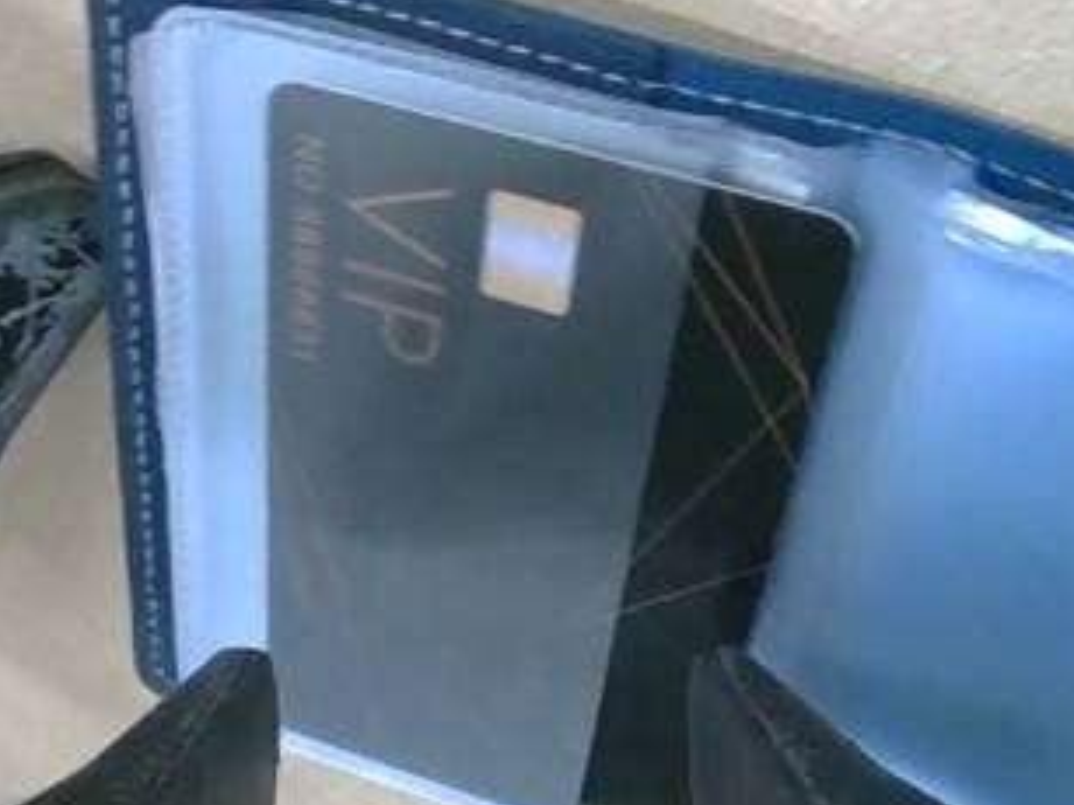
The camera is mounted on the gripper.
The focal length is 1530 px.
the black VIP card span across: 0.053 m.
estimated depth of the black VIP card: 0.138 m.
